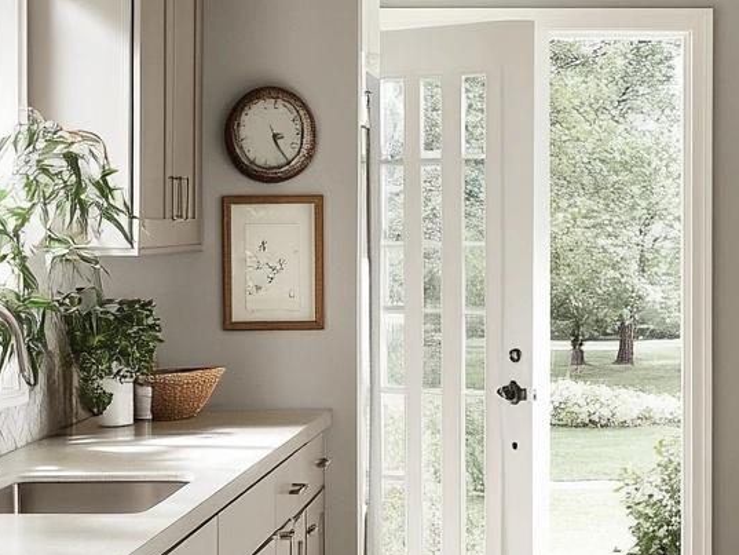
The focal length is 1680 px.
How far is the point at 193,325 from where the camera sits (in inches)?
199

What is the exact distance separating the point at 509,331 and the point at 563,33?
1.11 meters

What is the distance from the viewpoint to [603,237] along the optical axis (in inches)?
397

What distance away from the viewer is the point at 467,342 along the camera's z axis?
18.8ft

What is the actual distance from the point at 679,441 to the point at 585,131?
328 cm

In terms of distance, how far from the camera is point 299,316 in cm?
499

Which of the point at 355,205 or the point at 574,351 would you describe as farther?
the point at 574,351

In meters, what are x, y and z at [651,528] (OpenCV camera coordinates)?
(1.07, 0.96, 6.34)

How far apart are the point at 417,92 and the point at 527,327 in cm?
87

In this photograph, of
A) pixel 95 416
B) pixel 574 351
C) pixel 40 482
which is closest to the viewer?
pixel 40 482

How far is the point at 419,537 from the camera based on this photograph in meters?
5.82

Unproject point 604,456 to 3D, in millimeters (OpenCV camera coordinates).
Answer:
(1419, 1082, 10088)

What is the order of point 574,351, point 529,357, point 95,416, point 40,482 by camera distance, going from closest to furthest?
point 40,482
point 95,416
point 529,357
point 574,351

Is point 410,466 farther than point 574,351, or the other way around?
point 574,351

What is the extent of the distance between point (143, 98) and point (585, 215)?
5962 millimetres

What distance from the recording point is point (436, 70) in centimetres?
573

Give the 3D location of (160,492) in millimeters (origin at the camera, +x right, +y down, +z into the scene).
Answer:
(-448, 465, 3704)

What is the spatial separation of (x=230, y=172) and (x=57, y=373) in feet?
2.61

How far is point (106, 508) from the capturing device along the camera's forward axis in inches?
147

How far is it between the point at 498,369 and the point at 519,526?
54 cm

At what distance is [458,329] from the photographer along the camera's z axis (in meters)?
5.73

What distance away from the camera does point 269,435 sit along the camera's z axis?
14.3 ft

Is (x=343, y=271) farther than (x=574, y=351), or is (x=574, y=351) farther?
(x=574, y=351)
